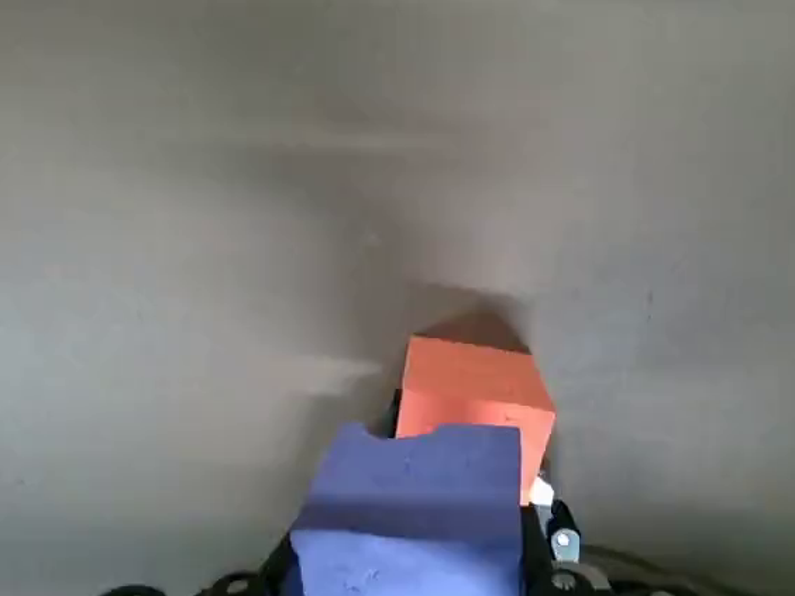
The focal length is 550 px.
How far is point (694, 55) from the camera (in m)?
0.221
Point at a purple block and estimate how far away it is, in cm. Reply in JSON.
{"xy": [408, 537], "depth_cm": 12.5}
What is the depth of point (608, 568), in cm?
30.6
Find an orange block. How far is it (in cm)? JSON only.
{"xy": [471, 389], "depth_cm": 20.2}
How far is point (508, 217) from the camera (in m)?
0.242
